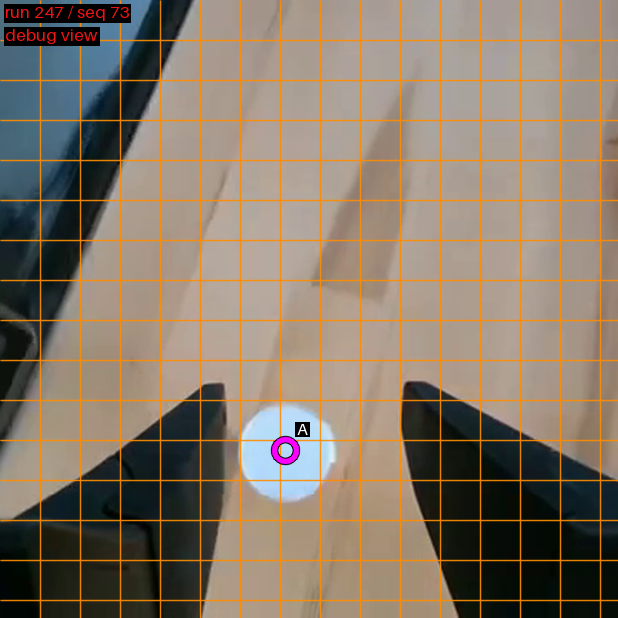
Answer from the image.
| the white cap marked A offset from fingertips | Left 0.005 m, down 0.071 m, forward 0.086 m |
